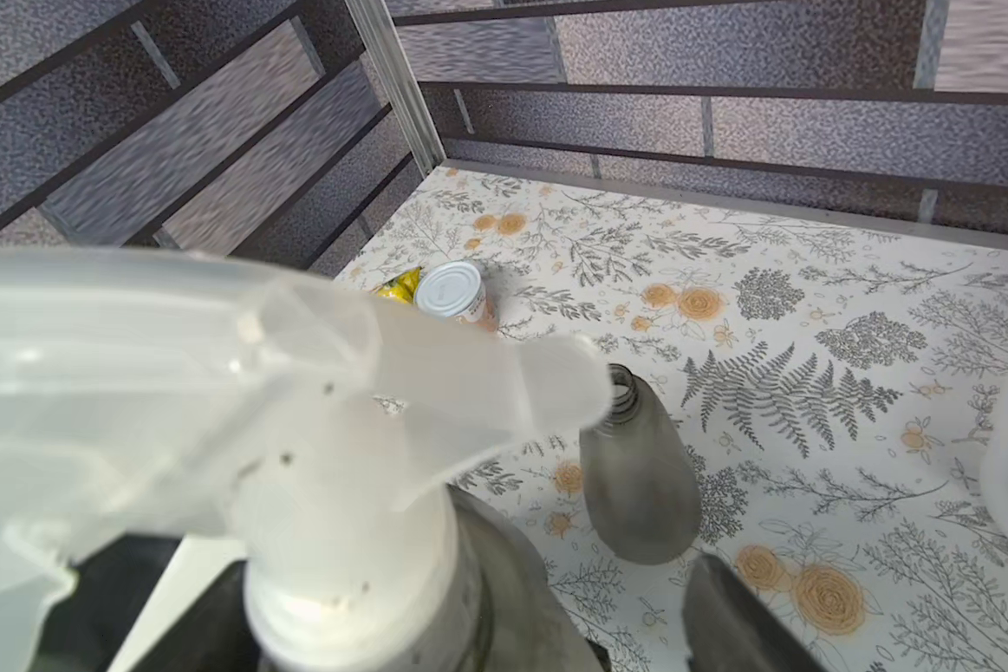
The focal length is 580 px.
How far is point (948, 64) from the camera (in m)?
0.477
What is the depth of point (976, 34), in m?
0.454
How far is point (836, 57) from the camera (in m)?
0.522
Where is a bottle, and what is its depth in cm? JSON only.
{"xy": [641, 491], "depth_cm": 36.9}
